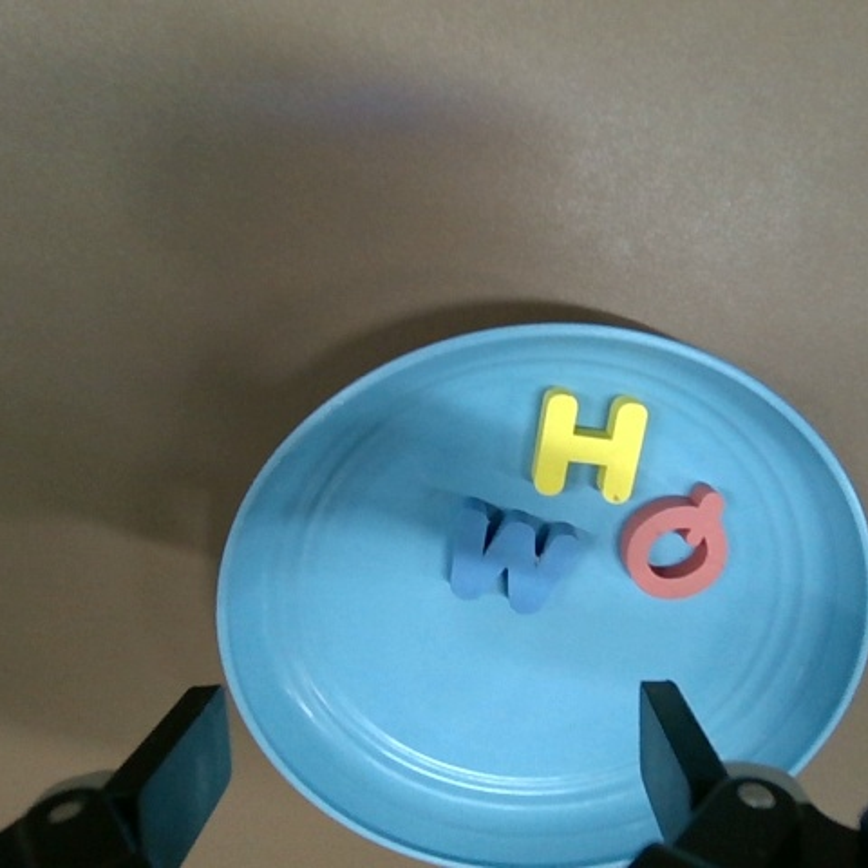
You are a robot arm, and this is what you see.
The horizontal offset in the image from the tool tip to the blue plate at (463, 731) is 0.5 cm right.
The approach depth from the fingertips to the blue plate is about 7.5 cm.
